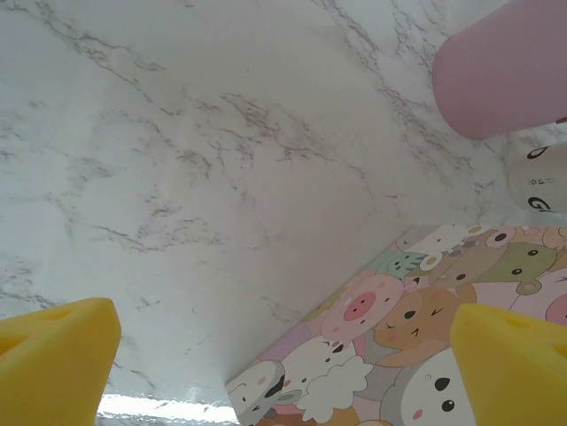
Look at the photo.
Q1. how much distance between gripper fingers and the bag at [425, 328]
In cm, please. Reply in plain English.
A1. Approximately 12.7 cm.

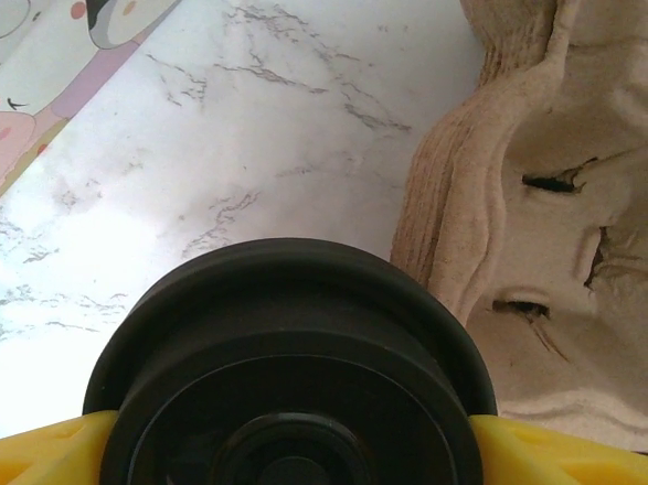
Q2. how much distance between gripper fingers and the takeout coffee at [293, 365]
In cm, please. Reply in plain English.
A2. Approximately 2.7 cm.

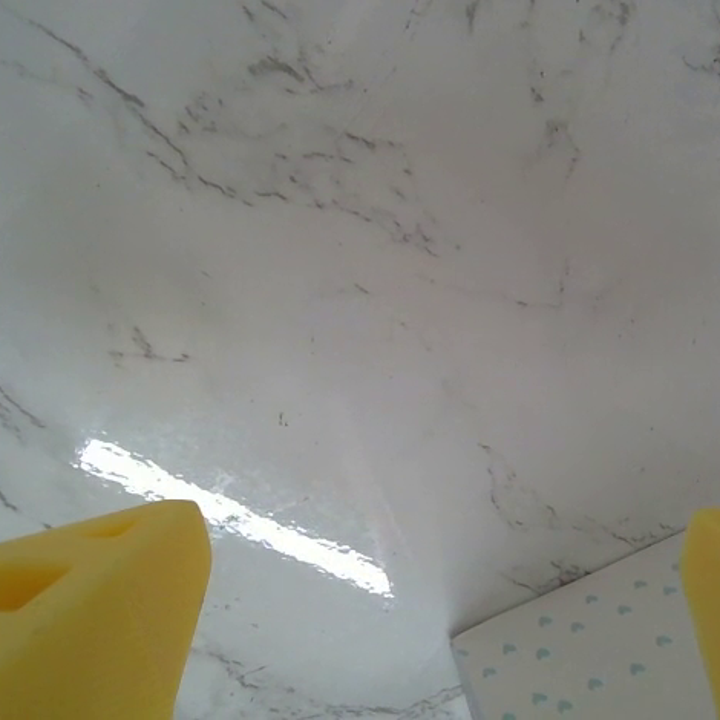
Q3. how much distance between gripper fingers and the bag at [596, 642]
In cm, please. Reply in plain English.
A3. Approximately 9.0 cm.

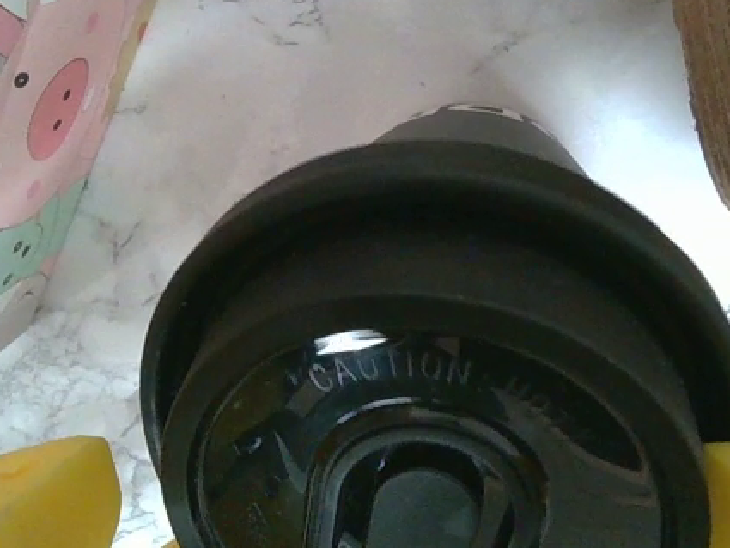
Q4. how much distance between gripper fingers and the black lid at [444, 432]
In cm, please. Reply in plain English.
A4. Approximately 1.9 cm.

